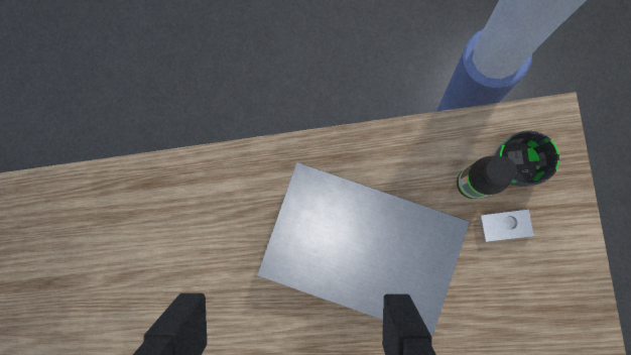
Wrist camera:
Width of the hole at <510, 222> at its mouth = 1.8 cm
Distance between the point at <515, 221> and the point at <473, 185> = 11.2 cm
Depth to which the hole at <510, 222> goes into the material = 1.0 cm
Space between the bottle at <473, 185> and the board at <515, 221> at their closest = 2.3 cm
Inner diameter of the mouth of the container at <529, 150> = 6.5 cm
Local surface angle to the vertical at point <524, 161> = 90 degrees
